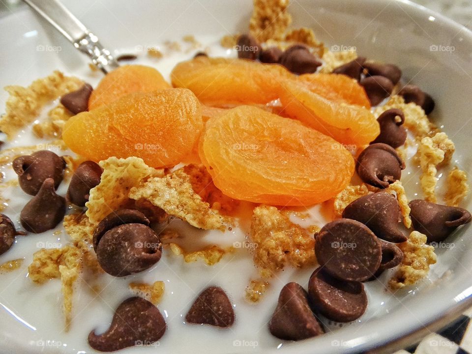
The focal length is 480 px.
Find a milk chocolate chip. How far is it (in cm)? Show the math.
Location: (126, 243)
Opposite edges: (97, 225), (156, 262)
Span in pixels = √((156 - 97)² + (262 - 225)²) = 70 px
Real span ≈ 1.2 cm
Distance = focal length × real span / span in pixels = 480 × 1.2 / 70 = 8.2 cm
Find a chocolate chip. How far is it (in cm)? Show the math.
Location: (348, 250)
Opposite edges: (318, 233), (378, 267)
Span in pixels = √((378 - 318)² + (267 - 233)²) = 69 px
Real span ≈ 1.2 cm
Distance = focal length × real span / span in pixels = 480 × 1.2 / 69 = 8.3 cm
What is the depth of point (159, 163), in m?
0.100
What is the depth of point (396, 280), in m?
0.087
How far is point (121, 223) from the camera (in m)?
0.087
